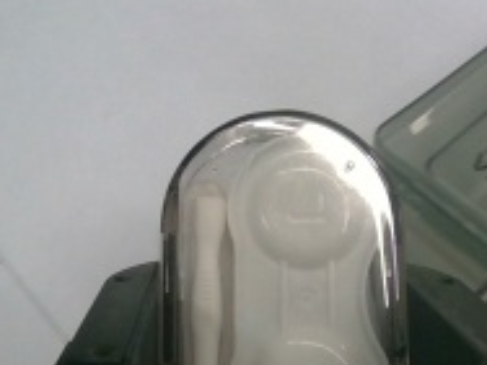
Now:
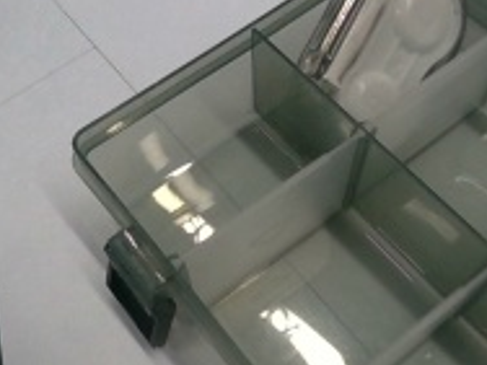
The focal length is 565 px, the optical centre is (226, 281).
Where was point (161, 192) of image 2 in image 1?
out of view
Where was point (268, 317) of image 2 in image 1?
out of view
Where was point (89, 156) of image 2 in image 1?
out of view
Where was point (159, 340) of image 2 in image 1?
out of view
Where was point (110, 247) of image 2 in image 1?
out of view
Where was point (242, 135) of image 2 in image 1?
out of view
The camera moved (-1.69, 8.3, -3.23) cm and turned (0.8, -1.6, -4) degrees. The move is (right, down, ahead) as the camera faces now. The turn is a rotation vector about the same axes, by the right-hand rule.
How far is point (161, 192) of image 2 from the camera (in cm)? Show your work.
Same point in image 1: out of view, so can't triangulate
Depth ≈ 19.3 cm
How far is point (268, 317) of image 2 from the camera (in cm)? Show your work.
Same point in image 1: out of view, so can't triangulate
Depth ≈ 17.3 cm
